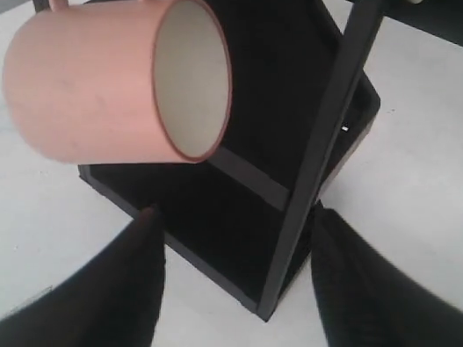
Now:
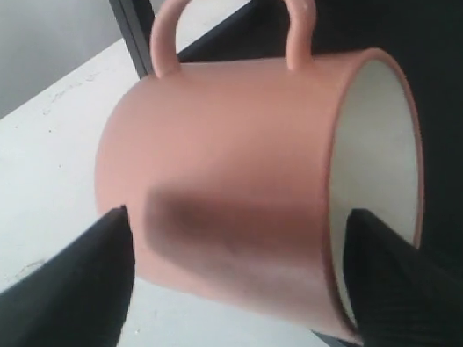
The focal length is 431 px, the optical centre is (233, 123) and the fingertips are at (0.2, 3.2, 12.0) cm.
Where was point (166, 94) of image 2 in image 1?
[57, 21]
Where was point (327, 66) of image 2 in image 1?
out of view
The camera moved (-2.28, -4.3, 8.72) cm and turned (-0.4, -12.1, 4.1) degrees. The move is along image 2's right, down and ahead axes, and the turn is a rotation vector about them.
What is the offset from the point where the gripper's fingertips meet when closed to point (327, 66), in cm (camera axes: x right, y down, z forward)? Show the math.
In image 1: out of view, so can't triangulate
Depth by eye ≈ 12.2 cm
Right of the camera = (x - centre x) · depth / focal length = (327 - 233) · 12.2 / 431 = 2.7 cm
Down from the camera = (y - centre y) · depth / focal length = (66 - 123) · 12.2 / 431 = -1.6 cm
From the fingertips = (right, down, depth) - fingertips = (2.7, -1.6, 12.2) - (0.2, 3.2, 12.0) = (2.5, -4.8, 0.2) cm
Is that point where the fingertips would close? no
